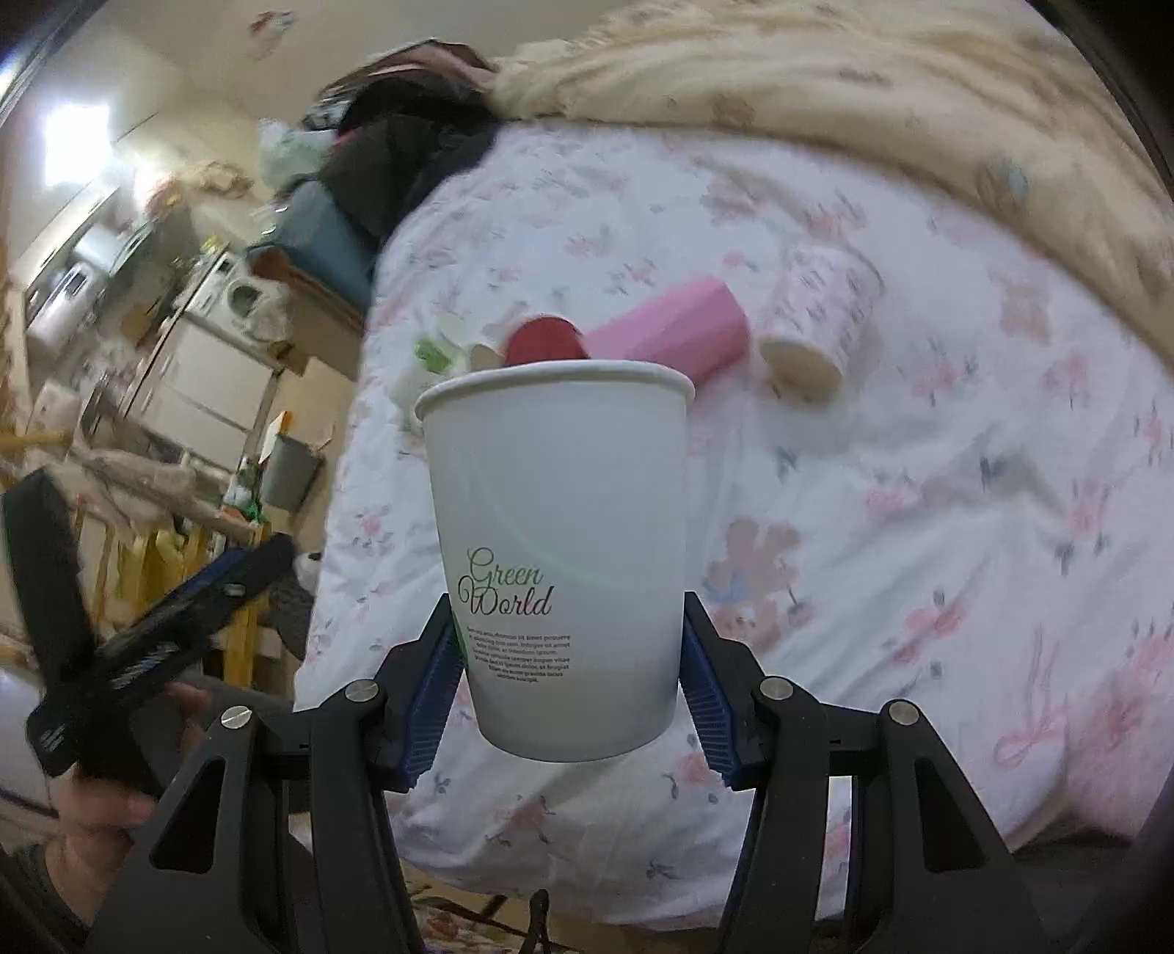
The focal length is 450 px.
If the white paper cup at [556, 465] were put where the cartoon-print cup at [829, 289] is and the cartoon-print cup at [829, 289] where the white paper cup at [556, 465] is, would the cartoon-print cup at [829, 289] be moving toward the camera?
Yes.
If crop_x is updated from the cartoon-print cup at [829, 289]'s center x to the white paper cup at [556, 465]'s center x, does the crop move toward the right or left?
Left.
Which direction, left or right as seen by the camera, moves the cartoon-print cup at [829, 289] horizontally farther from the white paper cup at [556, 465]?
Right.
